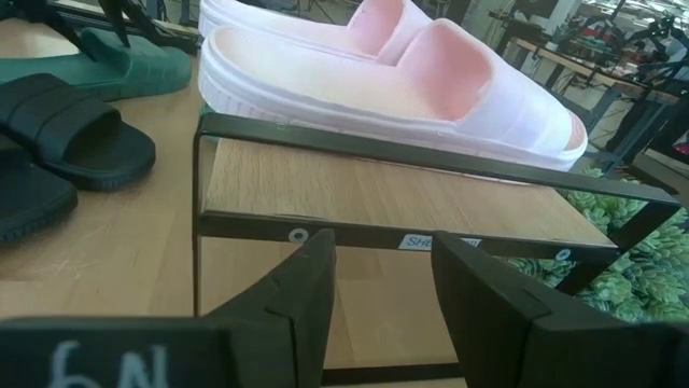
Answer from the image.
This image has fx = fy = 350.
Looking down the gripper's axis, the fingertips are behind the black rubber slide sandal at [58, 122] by 20.2 cm.
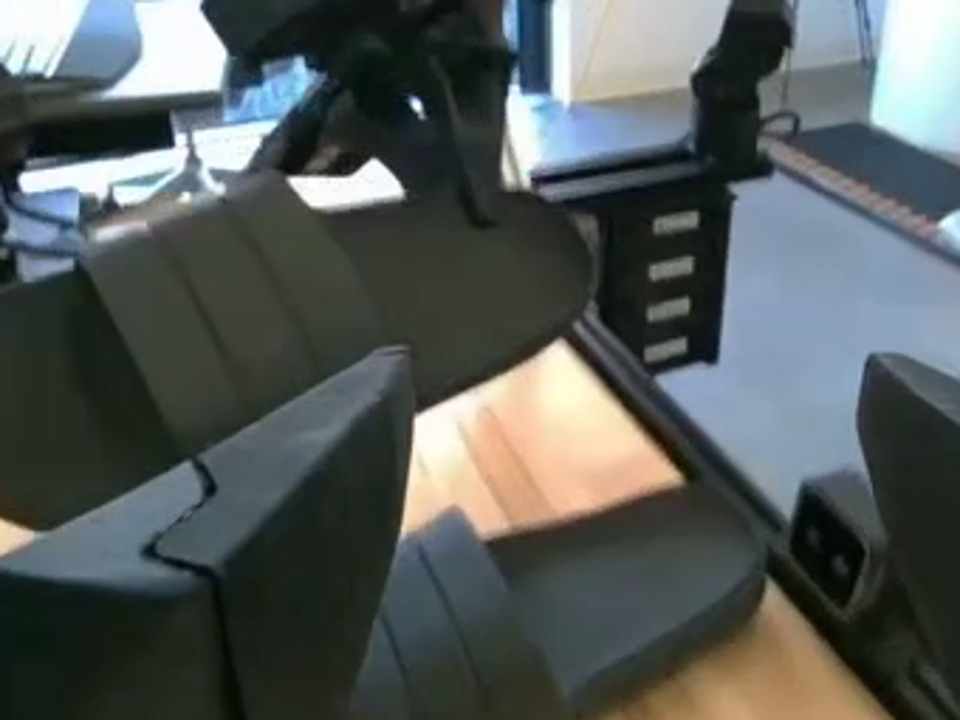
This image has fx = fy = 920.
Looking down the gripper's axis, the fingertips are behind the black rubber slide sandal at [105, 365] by 17.4 cm.
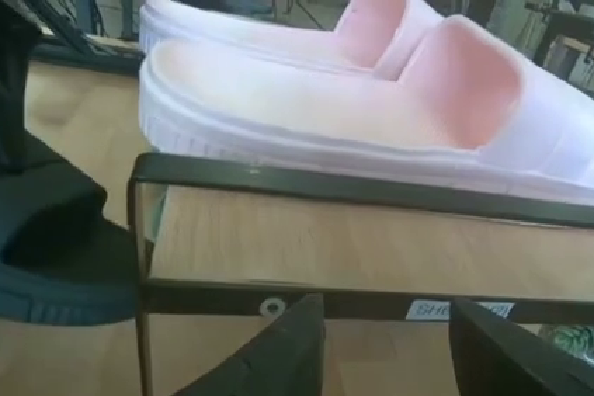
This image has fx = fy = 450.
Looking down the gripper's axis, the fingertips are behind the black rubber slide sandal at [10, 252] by 7.1 cm.
